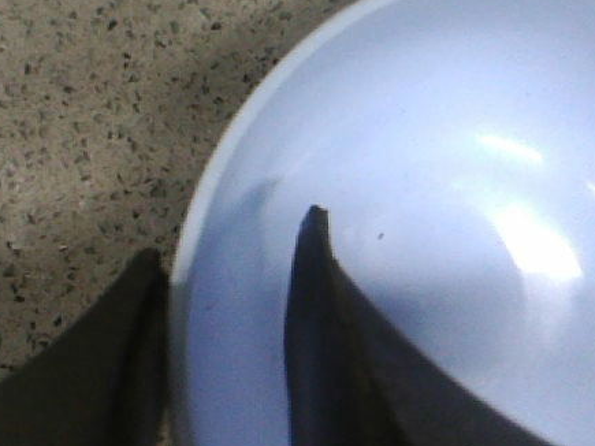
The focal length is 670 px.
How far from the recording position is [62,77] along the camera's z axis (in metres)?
0.154

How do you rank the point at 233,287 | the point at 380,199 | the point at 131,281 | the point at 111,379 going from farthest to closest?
the point at 380,199, the point at 233,287, the point at 131,281, the point at 111,379

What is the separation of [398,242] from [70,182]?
3.12 inches

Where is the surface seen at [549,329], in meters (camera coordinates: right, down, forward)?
(0.060, 0.025, 0.172)

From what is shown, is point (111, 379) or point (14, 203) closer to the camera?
point (111, 379)

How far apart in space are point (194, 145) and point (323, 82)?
0.046m

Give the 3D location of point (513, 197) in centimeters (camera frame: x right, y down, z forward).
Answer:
(5.2, -0.6, 16.8)

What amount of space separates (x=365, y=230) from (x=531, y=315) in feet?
0.151

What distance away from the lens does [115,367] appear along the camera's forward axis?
0.082 m

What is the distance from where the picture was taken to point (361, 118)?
0.482 ft

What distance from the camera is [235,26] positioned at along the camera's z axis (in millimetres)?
165

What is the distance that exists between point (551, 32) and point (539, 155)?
34 mm

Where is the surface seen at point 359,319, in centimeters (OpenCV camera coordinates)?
(0.9, 1.4, 9.9)

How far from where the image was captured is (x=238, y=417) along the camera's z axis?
5.37 inches

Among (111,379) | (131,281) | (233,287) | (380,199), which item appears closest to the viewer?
(111,379)

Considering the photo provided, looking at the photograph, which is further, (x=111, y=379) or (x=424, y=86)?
(x=424, y=86)

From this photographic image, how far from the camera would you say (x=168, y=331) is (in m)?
0.111

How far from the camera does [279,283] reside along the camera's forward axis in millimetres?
149

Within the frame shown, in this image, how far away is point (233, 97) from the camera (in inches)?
6.48

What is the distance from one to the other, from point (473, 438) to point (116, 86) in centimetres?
11.7

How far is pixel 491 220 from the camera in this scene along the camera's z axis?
0.556ft

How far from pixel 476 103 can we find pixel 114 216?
0.287 feet

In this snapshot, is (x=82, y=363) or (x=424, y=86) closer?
(x=82, y=363)
